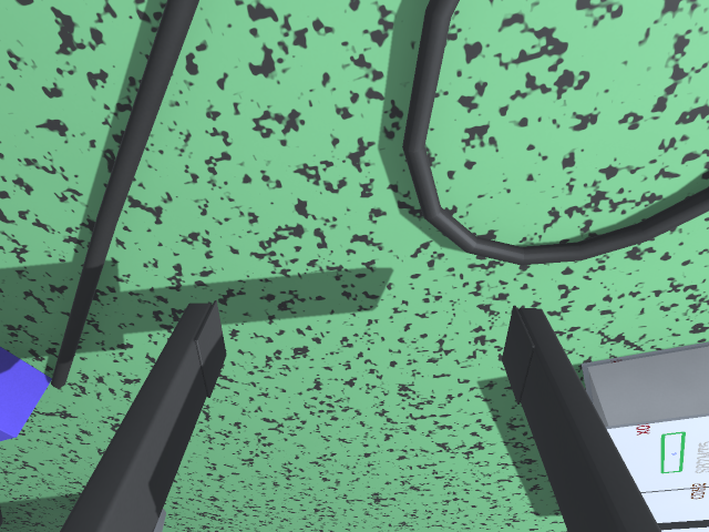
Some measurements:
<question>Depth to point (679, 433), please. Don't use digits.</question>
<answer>seventeen centimetres</answer>
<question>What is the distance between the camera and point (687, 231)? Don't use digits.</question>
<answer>fourteen centimetres</answer>
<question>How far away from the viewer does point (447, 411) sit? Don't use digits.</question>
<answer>twenty-two centimetres</answer>
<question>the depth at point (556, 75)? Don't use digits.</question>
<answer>eleven centimetres</answer>
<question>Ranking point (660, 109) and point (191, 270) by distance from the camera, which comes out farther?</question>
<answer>point (191, 270)</answer>
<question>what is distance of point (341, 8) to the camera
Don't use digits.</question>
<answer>ten centimetres</answer>
